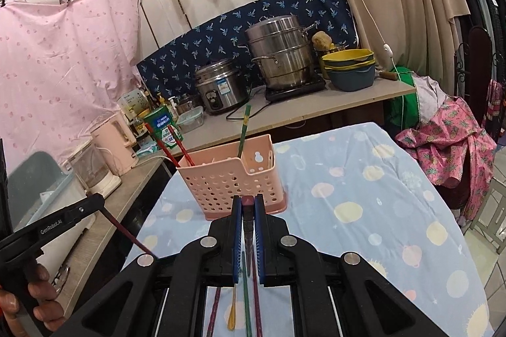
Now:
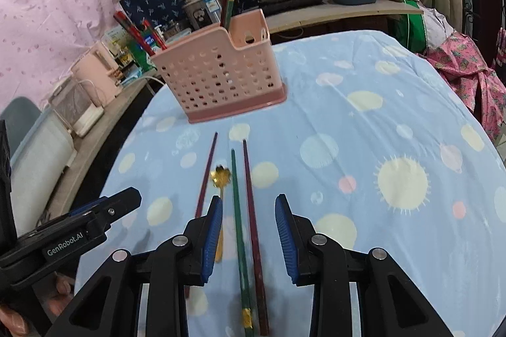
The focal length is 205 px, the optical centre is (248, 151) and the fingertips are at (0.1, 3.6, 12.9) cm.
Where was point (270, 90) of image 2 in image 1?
[273, 203]
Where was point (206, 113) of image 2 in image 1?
[221, 215]
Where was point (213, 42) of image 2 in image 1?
[230, 167]
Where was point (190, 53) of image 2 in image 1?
[211, 173]
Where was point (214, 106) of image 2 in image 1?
[228, 211]
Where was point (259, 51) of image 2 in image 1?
[266, 176]
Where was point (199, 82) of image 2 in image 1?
[217, 193]
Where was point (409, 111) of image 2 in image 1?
[383, 218]
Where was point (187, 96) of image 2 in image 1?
[206, 201]
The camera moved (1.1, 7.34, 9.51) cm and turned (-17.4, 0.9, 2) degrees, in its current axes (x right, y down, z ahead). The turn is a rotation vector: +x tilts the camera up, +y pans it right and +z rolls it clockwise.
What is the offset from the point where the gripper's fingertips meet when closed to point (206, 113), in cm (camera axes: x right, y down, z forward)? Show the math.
Same point in image 1: (221, 215)
Lens distortion: too large to triangulate
Depth by eye ≈ 35.0 cm
Right of the camera ≈ -7.4 cm
Down from the camera ≈ -6.8 cm
From the fingertips = (right, down, depth) - fingertips = (-7.4, -6.8, 35.0) - (0.1, 3.6, 12.9) = (-7.5, -10.4, 22.1) cm
Between the fingers? no
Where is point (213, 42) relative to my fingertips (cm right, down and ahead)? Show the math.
Same point in image 1: (230, 167)
Lens distortion: too large to triangulate
Depth by eye ≈ 25.0 cm
Right of the camera ≈ -4.8 cm
Down from the camera ≈ -15.0 cm
From the fingertips = (right, down, depth) - fingertips = (-4.8, -15.0, 25.0) - (0.1, 3.6, 12.9) = (-4.9, -18.6, 12.1) cm
Between the fingers? no
